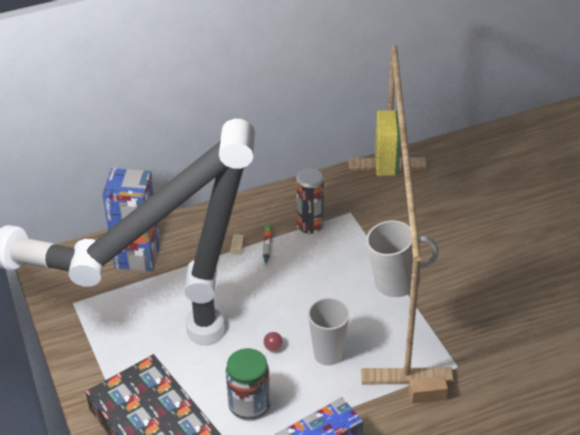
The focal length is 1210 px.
The distance between the lens and the jar located at (247, 383) is 6.5 ft.
The depth at the box located at (428, 389) is 6.8 ft.
The distance from the camera to the sponge located at (387, 143) is 7.2 ft.
Of the two, the surface at (21, 262) and the surface at (27, 270), the farther is the surface at (27, 270).
The image puts the mug located at (396, 265) at a depth of 6.4 ft.
The actual distance between the jar located at (247, 383) and the sponge located at (387, 143) is close to 1.7 ft.
The depth of the surface at (149, 151) is 8.3 ft.
Judging by eye, the surface at (108, 85) is 7.8 ft from the camera.
